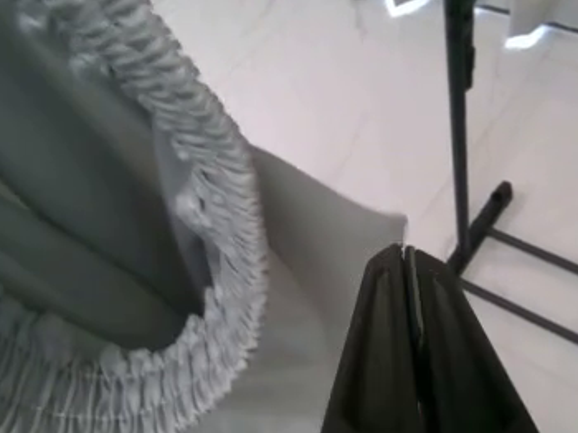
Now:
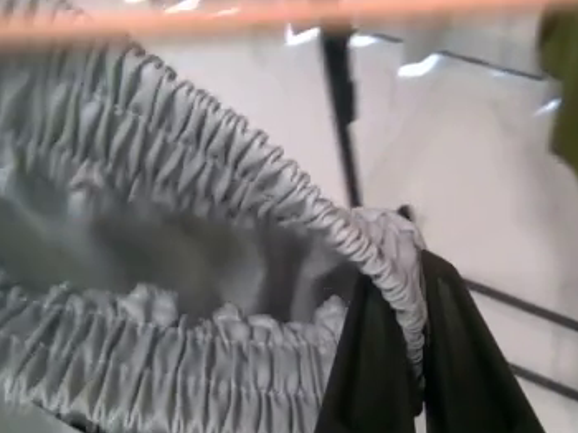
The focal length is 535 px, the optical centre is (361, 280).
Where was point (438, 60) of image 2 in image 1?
[546, 32]
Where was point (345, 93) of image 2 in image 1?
[465, 60]
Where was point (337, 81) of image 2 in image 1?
[455, 48]
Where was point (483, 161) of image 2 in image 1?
out of view
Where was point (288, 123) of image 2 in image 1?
[388, 93]
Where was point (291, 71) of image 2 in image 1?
[393, 43]
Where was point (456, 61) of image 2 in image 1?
[566, 34]
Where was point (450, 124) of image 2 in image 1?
[557, 99]
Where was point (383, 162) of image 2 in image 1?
[485, 137]
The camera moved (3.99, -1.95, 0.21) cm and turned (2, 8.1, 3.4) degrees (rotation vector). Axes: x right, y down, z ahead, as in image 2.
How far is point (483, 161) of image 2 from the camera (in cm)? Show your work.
In image 1: out of view, so can't triangulate
Depth by eye ≈ 135.5 cm
